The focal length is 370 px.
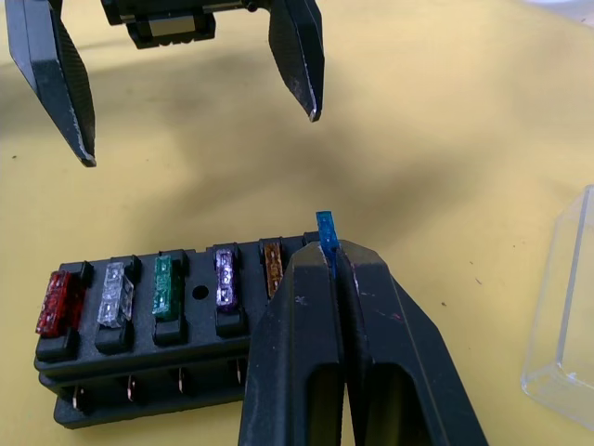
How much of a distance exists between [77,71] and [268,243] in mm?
84

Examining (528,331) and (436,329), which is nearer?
(436,329)

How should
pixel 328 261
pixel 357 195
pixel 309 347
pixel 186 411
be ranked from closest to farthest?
pixel 309 347
pixel 328 261
pixel 186 411
pixel 357 195

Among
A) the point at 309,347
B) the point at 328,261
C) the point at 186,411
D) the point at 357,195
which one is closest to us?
the point at 309,347

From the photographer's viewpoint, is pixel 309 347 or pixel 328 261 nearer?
pixel 309 347

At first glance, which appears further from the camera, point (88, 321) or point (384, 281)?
point (88, 321)

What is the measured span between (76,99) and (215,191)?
7.8cm

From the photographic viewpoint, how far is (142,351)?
0.338ft

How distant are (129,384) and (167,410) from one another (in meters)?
0.017

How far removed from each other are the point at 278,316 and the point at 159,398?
75 millimetres

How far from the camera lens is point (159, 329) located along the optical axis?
4.06 inches

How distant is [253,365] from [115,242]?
12.4 centimetres

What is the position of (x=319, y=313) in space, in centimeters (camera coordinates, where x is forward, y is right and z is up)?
(6.4, 0.4, -1.7)

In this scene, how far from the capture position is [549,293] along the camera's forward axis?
14.8cm

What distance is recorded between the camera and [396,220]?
0.557 ft

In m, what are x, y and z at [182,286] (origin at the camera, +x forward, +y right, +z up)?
(0.116, -0.036, -0.022)

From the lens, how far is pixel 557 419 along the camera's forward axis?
0.116 m

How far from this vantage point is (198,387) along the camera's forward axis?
0.117 m

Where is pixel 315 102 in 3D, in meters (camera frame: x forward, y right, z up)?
(0.126, 0.006, 0.040)

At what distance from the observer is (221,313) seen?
0.107 meters

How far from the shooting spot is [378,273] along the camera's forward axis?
7.4 centimetres

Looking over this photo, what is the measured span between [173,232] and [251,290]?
6.4 cm

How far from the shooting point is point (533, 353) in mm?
129
